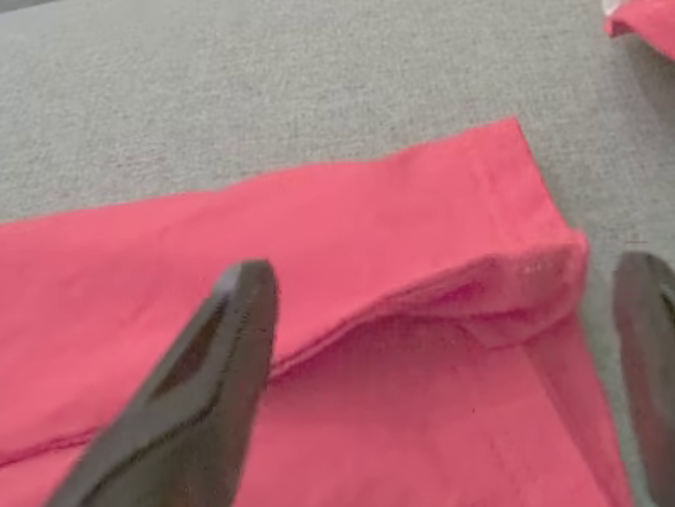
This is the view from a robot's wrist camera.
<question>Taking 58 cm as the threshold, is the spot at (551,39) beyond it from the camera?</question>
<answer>no</answer>
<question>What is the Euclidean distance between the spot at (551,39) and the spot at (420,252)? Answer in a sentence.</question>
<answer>distance from the spot at (551,39) to the spot at (420,252) is roughly 12.1 cm</answer>
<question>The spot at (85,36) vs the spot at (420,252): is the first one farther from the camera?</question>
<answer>yes</answer>
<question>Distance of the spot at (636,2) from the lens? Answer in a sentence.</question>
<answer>From where the picture was taken, the spot at (636,2) is about 22.3 cm away.</answer>
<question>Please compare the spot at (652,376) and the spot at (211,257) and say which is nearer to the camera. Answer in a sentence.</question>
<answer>In this photo, of the spot at (652,376) and the spot at (211,257), the one closer to the camera is the spot at (652,376).</answer>
